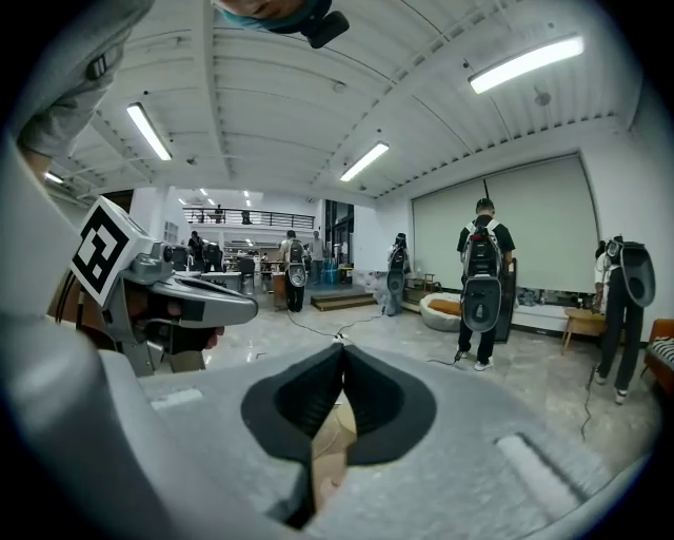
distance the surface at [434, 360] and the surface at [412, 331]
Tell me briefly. Around 0.80 meters, point to point.
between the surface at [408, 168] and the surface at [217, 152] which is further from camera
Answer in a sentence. The more distant is the surface at [408, 168].
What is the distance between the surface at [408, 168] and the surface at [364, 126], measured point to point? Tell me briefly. roughly 1.55 meters
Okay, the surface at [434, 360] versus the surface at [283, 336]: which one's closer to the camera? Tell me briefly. The surface at [434, 360], it seems.
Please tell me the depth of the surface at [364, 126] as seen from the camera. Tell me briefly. About 1.84 meters.
